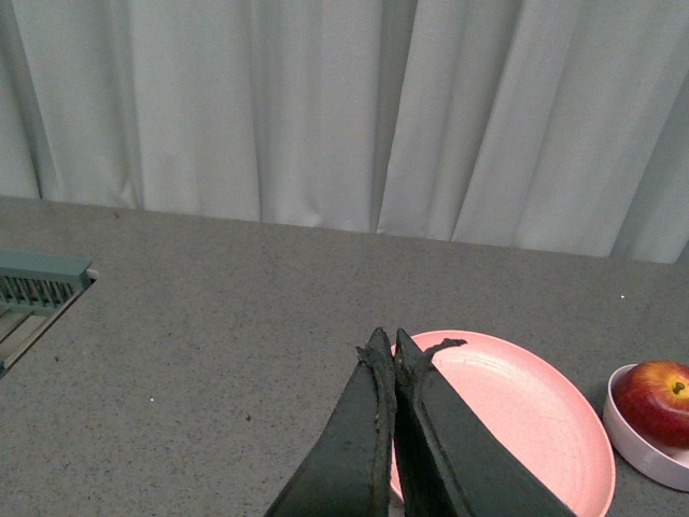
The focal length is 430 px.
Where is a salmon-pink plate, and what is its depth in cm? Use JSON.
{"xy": [524, 401], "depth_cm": 44.2}
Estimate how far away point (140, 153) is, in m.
0.693
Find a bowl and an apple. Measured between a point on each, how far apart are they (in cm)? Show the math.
Bowl: pixel (663, 463), depth ≈ 36.6 cm
Apple: pixel (651, 395), depth ≈ 38.4 cm
Gap in the image plane ≈ 5.3 cm
Depth gap = 38.4 − 36.6 = 1.8 cm
Total distance = √(gap in the image plane² + depth gap²) = √(5.3² + 1.8²) = 5.6 cm
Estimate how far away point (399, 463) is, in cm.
8.8
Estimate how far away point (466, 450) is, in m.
0.064
